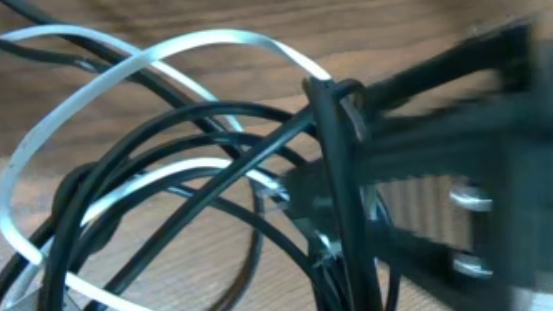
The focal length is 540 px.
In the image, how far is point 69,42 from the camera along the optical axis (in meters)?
0.277

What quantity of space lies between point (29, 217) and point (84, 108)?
0.055 metres

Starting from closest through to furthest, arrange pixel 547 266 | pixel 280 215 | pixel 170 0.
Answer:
pixel 547 266 → pixel 170 0 → pixel 280 215

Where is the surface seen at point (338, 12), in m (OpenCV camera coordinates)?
(0.042, -0.095, 0.357)

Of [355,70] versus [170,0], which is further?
[355,70]

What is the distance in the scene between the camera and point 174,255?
294 mm

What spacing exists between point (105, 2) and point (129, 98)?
4.9 centimetres

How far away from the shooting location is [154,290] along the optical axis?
0.943 ft

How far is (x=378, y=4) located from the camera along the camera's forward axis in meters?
0.374

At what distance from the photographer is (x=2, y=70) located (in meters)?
0.264

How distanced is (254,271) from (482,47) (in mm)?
191

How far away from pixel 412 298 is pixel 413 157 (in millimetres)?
265

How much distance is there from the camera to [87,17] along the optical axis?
282mm

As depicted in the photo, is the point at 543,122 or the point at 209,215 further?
the point at 209,215

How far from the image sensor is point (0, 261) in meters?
0.259

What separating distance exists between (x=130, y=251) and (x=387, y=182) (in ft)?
0.594

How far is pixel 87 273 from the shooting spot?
0.274 meters

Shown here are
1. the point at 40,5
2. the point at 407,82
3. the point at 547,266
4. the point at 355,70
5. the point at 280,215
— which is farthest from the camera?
the point at 355,70

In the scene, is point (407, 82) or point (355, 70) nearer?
point (407, 82)

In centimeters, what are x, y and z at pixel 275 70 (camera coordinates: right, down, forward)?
(0.1, -5.1, 33.0)

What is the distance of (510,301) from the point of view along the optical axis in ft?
0.394

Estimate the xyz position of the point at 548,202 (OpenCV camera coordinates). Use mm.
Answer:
(58, 10, 107)
